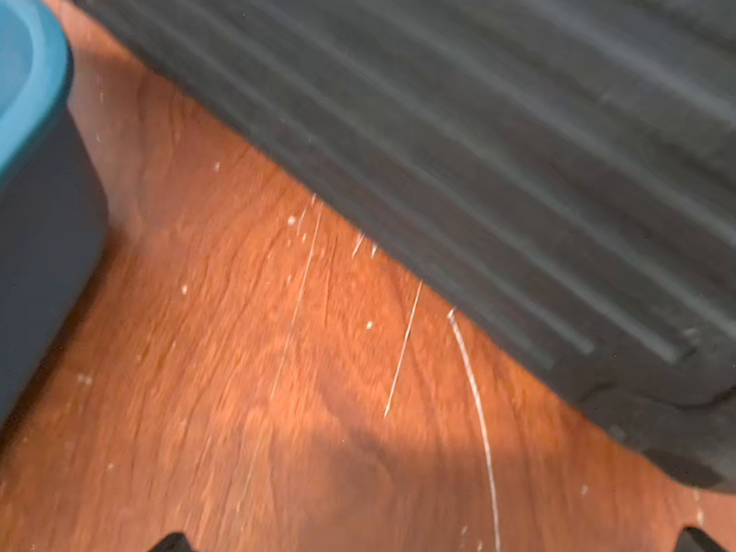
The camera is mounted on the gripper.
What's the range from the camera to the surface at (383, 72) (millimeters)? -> about 122 millimeters
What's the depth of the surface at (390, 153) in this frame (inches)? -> about 5.4 inches
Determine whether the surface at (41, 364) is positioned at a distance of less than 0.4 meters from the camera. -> yes
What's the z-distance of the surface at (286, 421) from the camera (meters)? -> about 0.156 meters
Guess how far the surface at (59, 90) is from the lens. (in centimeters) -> about 13.3 centimeters
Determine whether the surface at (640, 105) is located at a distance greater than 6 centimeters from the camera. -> yes
